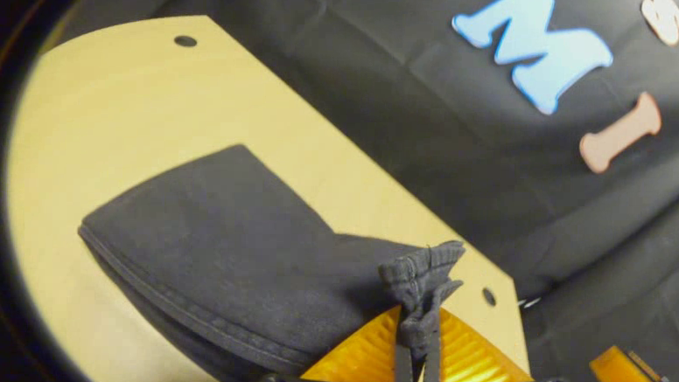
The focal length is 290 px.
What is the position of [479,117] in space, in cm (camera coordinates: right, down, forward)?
(33.1, -20.9, 59.8)

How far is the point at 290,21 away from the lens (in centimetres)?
64.8

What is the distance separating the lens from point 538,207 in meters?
0.664

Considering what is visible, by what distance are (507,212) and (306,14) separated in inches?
34.21

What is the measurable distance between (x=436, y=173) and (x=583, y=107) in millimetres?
469

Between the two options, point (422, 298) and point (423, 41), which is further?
point (423, 41)

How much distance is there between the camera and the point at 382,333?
10.8 cm

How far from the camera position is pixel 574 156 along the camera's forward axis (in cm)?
55.4

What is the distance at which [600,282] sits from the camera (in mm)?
646

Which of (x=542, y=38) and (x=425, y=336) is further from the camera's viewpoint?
(x=542, y=38)

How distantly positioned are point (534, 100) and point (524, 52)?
0.149 meters

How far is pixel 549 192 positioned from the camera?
2.068 feet

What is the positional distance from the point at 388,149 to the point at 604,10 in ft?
2.703

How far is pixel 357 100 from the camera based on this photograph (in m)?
0.683

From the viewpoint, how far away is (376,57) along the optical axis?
62.2 cm

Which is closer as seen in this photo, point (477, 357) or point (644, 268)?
point (477, 357)

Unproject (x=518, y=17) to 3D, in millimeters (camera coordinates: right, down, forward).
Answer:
(408, -513, 471)
